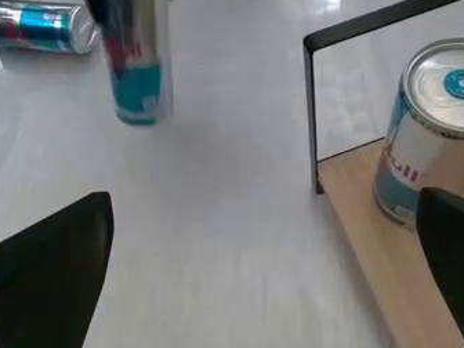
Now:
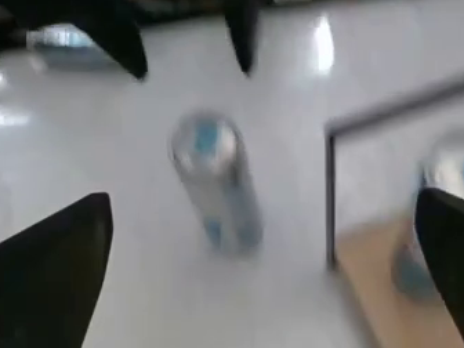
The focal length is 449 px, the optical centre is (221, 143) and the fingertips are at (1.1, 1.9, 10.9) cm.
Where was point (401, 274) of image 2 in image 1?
[381, 192]
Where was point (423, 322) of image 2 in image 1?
[402, 241]
